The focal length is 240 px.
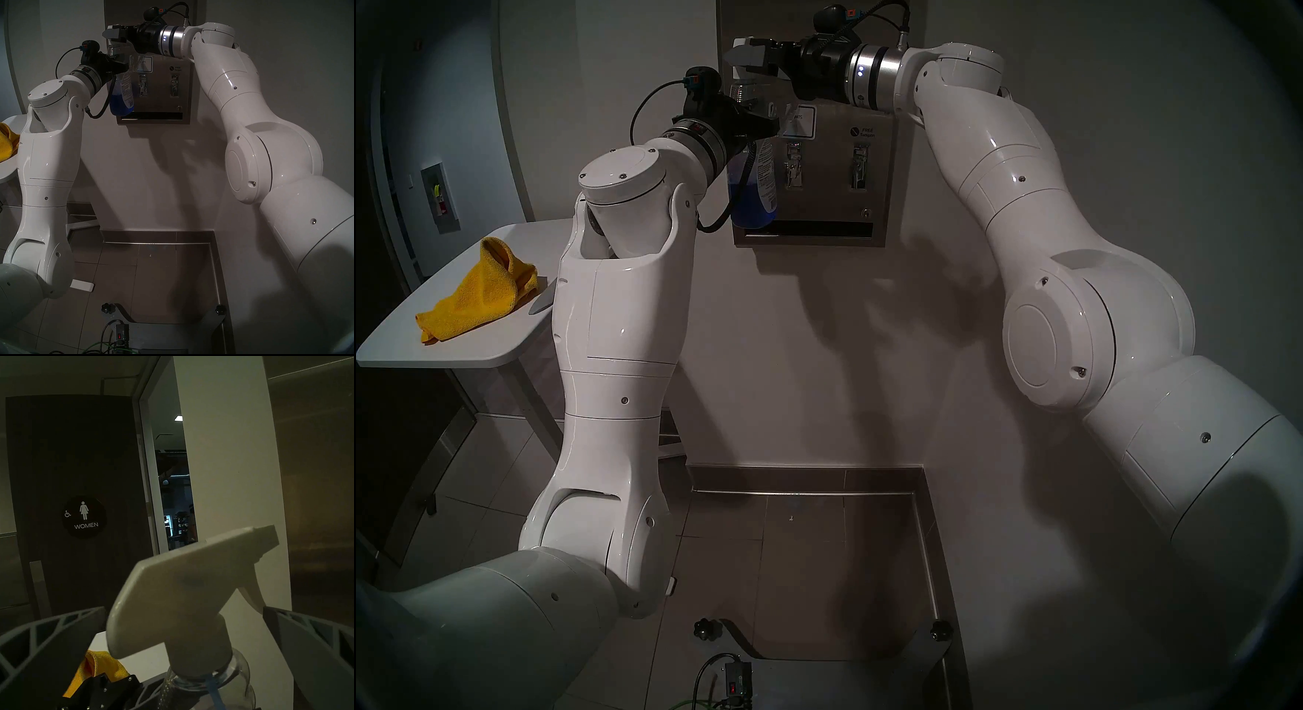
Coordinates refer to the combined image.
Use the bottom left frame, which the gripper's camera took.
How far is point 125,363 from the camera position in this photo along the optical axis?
1.54 meters

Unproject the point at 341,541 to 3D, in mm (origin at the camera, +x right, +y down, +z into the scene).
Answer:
(125, 5, 167)

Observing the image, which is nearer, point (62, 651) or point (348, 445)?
point (62, 651)

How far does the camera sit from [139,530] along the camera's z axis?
1.83 metres

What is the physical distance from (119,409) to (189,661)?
1998mm

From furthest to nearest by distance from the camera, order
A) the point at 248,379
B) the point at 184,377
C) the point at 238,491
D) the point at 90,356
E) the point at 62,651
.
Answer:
the point at 90,356
the point at 184,377
the point at 238,491
the point at 248,379
the point at 62,651

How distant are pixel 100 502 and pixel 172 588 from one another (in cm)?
172.1

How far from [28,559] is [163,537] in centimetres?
98.1

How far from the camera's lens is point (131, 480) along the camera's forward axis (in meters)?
1.81

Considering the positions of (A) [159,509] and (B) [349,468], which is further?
(A) [159,509]

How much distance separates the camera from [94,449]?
169.6 centimetres

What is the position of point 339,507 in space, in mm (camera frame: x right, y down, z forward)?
(121, -20, 165)

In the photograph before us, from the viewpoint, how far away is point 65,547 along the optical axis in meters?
1.61

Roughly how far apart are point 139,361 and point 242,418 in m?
1.61

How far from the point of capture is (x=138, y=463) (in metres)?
1.84

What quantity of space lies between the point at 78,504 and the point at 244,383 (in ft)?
5.09

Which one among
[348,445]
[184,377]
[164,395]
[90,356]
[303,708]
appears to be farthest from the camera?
[164,395]

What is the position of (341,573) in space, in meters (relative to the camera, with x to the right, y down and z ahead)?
(0.128, 0.030, 0.169)

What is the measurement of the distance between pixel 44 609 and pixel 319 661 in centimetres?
184.3

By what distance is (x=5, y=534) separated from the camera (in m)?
1.61

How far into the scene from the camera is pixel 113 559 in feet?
5.71

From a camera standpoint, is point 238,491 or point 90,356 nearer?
point 238,491

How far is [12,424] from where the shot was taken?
145.2 cm
